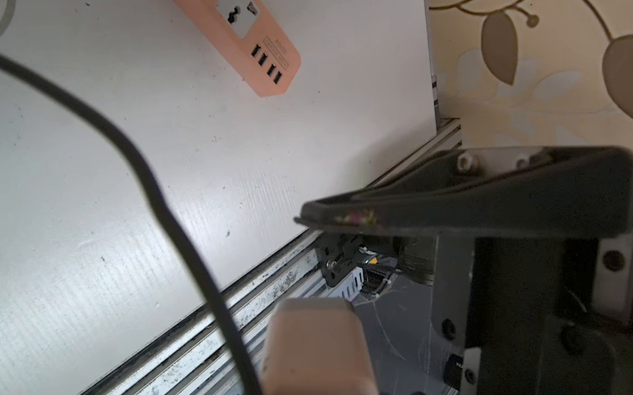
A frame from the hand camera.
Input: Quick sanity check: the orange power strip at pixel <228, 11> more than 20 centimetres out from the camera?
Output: yes
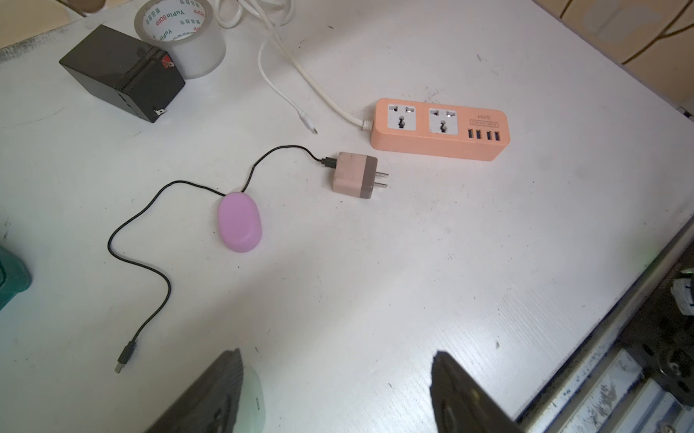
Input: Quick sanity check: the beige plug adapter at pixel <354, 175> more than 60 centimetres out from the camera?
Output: no
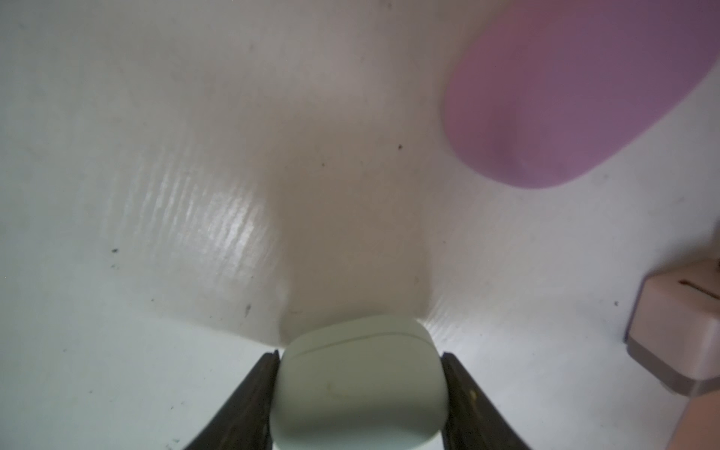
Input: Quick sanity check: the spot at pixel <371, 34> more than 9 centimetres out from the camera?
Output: no
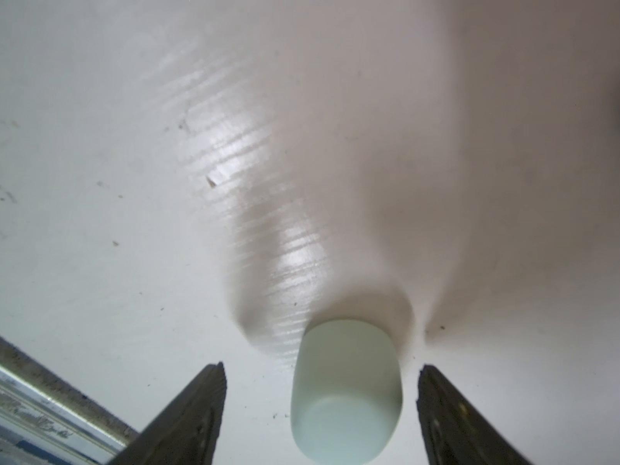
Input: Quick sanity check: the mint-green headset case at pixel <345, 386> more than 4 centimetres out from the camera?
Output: yes
